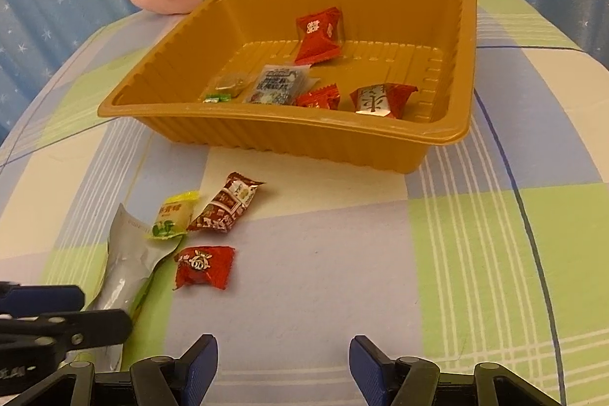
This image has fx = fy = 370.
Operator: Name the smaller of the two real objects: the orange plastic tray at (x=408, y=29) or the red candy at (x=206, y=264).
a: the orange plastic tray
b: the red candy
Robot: b
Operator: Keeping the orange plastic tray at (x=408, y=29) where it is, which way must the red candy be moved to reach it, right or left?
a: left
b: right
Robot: b
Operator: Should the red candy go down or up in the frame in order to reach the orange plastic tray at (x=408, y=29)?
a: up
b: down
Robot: a
